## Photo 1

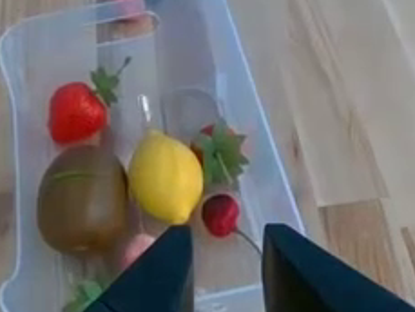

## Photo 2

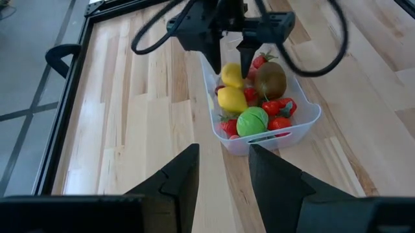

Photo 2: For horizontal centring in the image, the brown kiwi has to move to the left.
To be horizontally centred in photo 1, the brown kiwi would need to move right.
